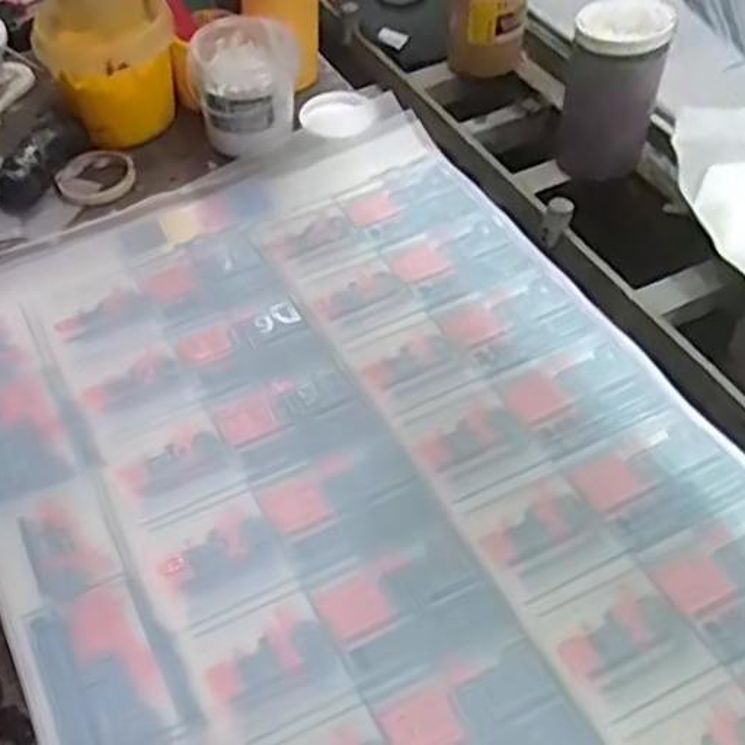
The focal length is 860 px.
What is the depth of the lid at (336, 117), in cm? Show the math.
Edge pixels: (298, 114), (375, 114)
Physical size: about 9.5 cm
Apparent size = 375 - 298 = 77 px
Depth = focal length * physical size / apparent size = 860 * 9.5 / 77 = 106.1 cm
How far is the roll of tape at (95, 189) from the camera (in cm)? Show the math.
Edge pixels: (54, 178), (136, 178)
Physical size: about 9.7 cm
Apparent size = 136 - 54 = 82 px
Depth = focal length * physical size / apparent size = 860 * 9.7 / 82 = 101.7 cm
